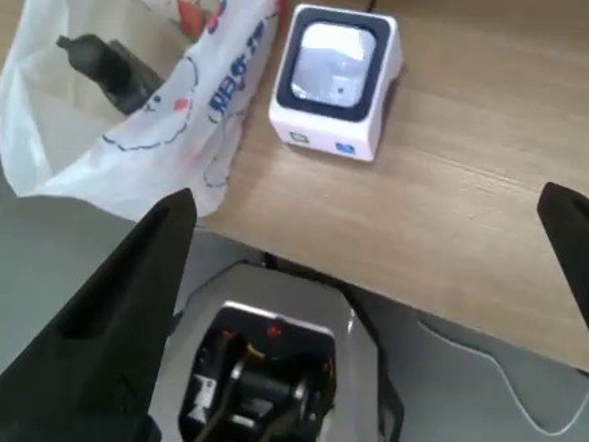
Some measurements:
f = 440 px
Input: The scanner located at (335, 77) is how far from the camera, in cm? Answer in JSON.
Output: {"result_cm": 37}
Input: dist the scanner located at (335, 77) to the bag located at (212, 131), in cm? Answer in JSON.
Output: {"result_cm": 12}
Input: Kindly provide the distance between pixel (315, 47) and pixel (576, 334). I need it in cm. Answer in JSON.
Output: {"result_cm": 32}
Input: What is the direct line distance between pixel (451, 269) and pixel (246, 32), in cm? Answer in JSON.
Output: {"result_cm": 28}
Input: Give the depth of pixel (316, 214) relative to the camera. I need it in cm. Answer in JSON.
Output: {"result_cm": 41}
Input: Please report the distance between the lens and pixel (451, 269). I need it in cm. Answer in JSON.
Output: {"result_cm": 36}
